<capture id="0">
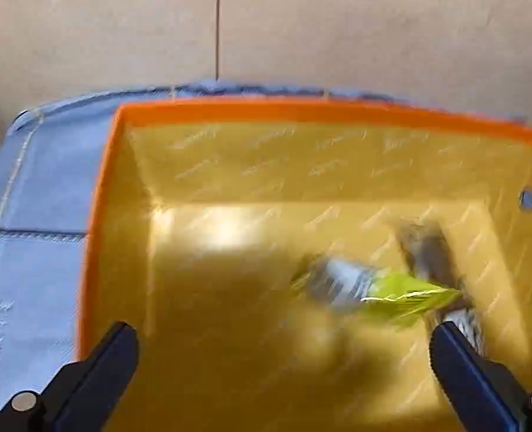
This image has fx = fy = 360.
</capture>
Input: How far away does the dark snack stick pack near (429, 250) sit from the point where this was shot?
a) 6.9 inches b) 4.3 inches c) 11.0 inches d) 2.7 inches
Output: c) 11.0 inches
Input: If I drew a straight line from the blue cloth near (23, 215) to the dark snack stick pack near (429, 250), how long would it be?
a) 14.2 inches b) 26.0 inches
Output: a) 14.2 inches
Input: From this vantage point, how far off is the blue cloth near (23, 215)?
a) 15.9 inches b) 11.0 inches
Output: b) 11.0 inches
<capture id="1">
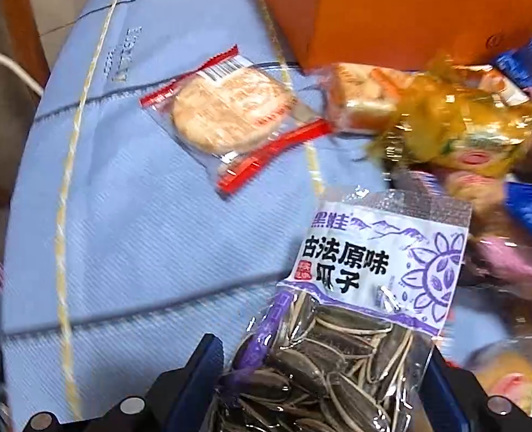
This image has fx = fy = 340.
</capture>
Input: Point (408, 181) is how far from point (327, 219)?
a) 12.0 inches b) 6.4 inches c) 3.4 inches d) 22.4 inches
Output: c) 3.4 inches
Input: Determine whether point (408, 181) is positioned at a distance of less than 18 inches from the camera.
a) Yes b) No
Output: a) Yes
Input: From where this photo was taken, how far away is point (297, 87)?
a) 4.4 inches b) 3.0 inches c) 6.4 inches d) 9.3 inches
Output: d) 9.3 inches
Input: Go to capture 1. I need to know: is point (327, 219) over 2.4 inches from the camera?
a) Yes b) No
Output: a) Yes
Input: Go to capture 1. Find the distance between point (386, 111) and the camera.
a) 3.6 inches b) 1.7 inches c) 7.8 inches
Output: c) 7.8 inches
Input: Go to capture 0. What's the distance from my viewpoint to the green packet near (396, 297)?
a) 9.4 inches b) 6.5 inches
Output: a) 9.4 inches
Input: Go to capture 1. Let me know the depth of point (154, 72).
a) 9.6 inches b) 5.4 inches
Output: a) 9.6 inches
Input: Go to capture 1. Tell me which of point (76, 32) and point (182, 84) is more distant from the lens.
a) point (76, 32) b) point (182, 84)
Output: a) point (76, 32)
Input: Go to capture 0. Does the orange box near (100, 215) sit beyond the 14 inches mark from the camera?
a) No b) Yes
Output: a) No
